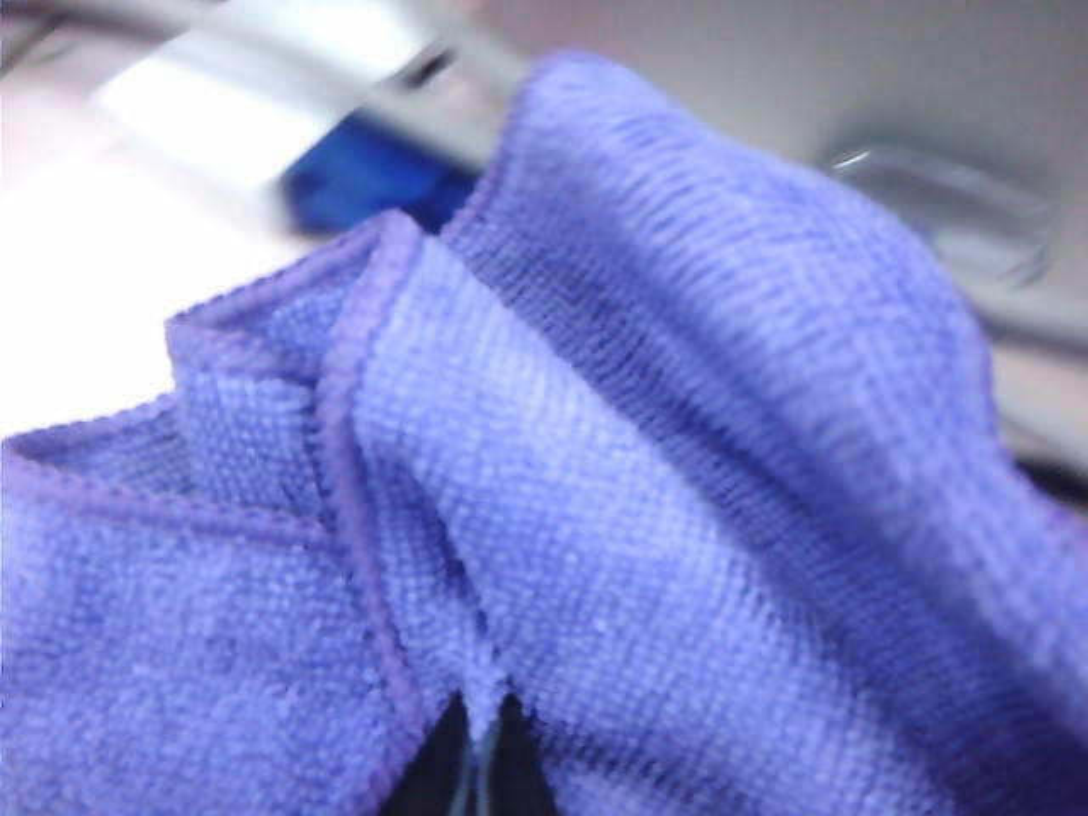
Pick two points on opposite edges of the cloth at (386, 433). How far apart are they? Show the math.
Actual size ≈ 12.3 cm
Endpoints: (32, 433), (996, 435)
Apparent size = √((996 - 32)² + (435 - 433)²) = 964 px
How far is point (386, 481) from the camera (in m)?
0.086
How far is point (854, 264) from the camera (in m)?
0.085
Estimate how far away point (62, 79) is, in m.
0.145
